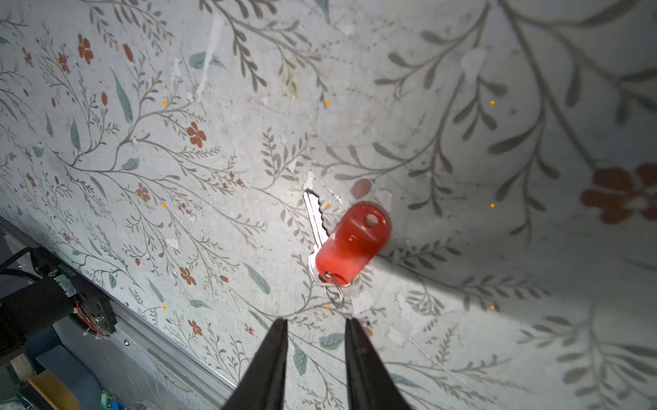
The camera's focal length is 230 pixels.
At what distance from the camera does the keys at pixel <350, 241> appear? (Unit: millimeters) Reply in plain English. The depth of the keys at pixel <350, 241> is 112 mm.
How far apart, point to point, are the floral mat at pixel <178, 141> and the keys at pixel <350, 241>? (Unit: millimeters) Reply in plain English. The distance separating the floral mat at pixel <178, 141> and the keys at pixel <350, 241> is roughly 121 mm.
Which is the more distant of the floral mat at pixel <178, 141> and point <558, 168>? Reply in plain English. Depth comparison of the floral mat at pixel <178, 141> and point <558, 168>: the farther is the floral mat at pixel <178, 141>.
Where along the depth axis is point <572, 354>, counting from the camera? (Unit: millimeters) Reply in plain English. The scene depth at point <572, 354> is 88 mm.
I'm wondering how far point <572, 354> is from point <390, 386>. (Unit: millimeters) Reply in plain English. As the crow flies, point <390, 386> to point <572, 354> is 83 mm.
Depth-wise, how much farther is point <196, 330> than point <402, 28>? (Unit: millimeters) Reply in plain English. How much farther point <196, 330> is than point <402, 28> from the camera: 151 mm.
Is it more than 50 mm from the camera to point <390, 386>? Yes.
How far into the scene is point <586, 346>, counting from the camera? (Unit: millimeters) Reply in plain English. Point <586, 346> has a depth from the camera of 86 mm.
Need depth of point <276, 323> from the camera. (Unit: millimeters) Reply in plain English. Point <276, 323> has a depth from the camera of 87 mm.
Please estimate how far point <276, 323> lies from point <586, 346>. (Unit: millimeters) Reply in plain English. The distance of point <276, 323> from point <586, 346> is about 115 mm.
